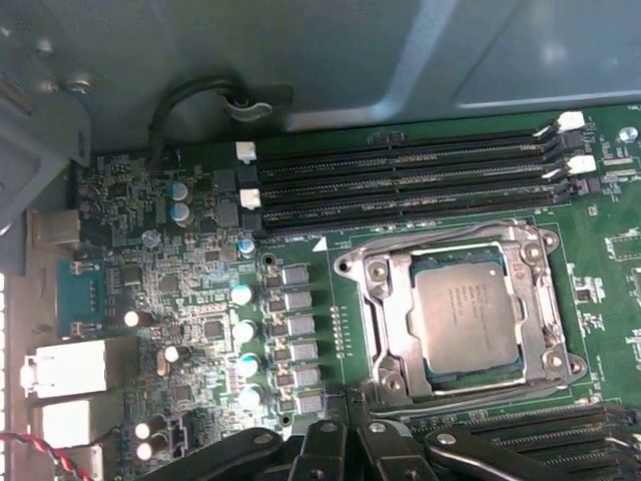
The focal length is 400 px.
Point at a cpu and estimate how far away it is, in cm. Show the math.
Pixel: (467, 318)
Endpoints: (451, 265), (470, 371)
Size in pixels = sqrt((470 - 451)**2 + (371 - 265)**2) = 108 px
Physical size ~ 4.4 cm
Distance from the camera = focal length * physical size / size in pixels = 400 * 4.4 / 108 = 16.3 cm
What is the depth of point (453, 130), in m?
0.19
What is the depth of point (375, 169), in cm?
17.8
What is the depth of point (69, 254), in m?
0.16
